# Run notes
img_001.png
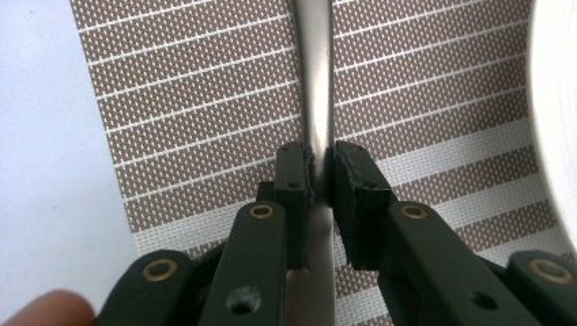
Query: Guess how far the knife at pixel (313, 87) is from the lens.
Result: 4.1 inches
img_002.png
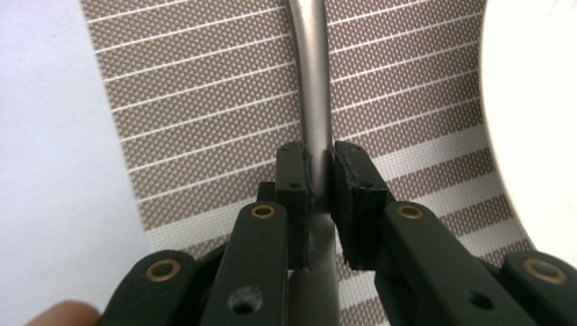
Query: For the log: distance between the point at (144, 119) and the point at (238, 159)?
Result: 1.7 inches
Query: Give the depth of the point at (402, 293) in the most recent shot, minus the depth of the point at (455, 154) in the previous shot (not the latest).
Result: -2.1 inches
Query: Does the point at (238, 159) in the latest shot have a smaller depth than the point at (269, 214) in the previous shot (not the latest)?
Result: no
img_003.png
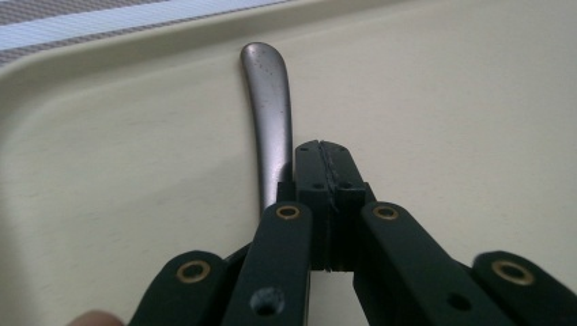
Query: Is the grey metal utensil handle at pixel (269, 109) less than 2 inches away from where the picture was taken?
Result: no
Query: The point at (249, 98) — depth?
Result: 4.6 inches
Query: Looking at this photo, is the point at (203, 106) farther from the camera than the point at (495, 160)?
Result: no
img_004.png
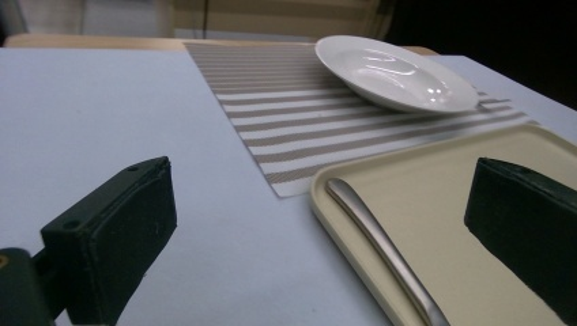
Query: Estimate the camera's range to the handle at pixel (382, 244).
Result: 7.3 inches
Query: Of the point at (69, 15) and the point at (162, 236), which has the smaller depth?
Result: the point at (162, 236)
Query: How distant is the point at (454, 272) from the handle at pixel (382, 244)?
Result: 2.0 inches
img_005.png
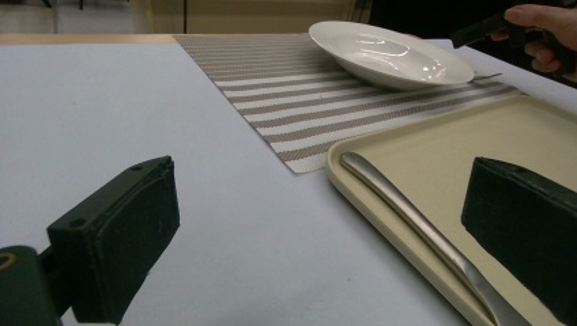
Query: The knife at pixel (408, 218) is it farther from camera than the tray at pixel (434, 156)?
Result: no
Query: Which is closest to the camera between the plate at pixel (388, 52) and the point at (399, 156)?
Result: the point at (399, 156)
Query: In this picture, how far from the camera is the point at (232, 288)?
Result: 5.4 inches
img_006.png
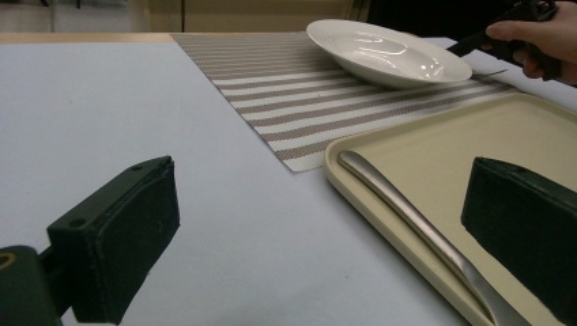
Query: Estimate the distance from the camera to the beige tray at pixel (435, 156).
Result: 9.8 inches
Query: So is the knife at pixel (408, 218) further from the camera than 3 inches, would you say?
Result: yes
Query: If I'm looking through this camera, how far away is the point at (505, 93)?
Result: 16.7 inches
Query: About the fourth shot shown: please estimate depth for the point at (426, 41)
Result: 52.7 inches
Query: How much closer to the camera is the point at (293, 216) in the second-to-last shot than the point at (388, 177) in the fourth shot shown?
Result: 3.0 inches
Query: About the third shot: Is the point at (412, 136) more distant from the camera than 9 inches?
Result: no
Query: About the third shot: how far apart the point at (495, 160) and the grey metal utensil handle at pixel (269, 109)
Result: 4.3 inches
